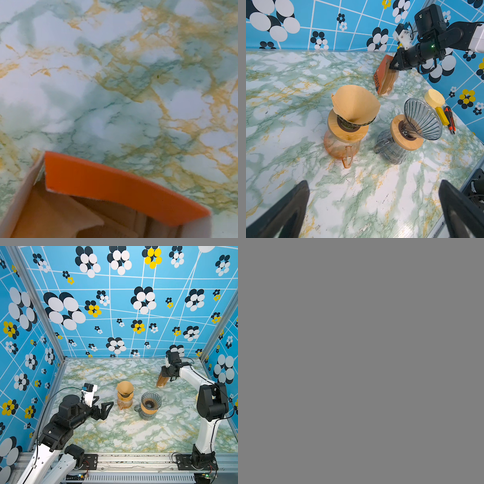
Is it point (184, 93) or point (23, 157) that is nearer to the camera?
point (23, 157)

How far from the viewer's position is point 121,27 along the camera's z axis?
0.720 ft

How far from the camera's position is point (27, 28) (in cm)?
20.5

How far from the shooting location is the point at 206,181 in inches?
8.08

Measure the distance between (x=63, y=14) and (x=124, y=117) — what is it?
9.0 cm

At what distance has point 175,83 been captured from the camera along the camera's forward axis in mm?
217

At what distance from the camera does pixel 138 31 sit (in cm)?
22.1

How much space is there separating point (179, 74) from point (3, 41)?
0.446 ft

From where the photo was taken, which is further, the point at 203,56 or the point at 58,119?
the point at 203,56

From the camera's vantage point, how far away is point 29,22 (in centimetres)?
20.6

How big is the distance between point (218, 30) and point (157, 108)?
75 millimetres

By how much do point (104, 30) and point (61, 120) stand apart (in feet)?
0.243

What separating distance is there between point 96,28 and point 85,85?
0.043m

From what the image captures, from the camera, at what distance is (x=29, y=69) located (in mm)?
198

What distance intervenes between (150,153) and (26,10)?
14.1cm

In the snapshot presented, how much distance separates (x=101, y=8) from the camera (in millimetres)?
220

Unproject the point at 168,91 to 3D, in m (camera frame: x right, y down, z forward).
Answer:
(0.034, -0.018, 0.215)

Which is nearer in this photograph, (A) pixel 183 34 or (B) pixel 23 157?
(B) pixel 23 157

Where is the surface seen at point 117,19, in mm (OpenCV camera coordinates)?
(-3, -71, 220)

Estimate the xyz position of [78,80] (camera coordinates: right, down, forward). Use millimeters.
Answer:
(-32, -27, 204)

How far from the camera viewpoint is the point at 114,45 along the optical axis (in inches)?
8.47
